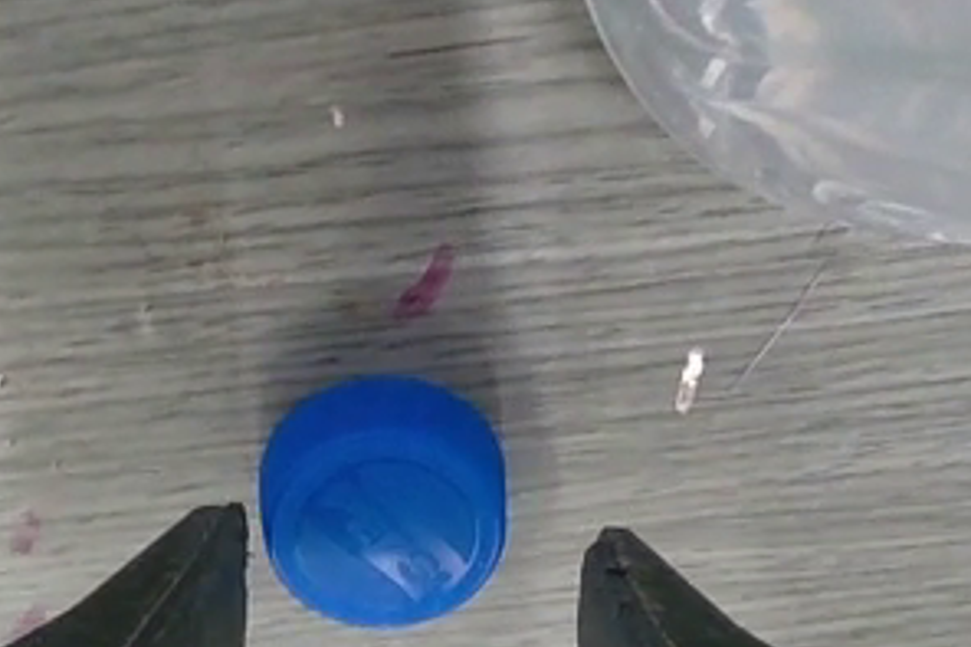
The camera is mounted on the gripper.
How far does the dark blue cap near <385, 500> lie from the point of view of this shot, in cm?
Its depth is about 14.4 cm.
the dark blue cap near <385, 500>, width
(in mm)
Around 29 mm, I'd say.
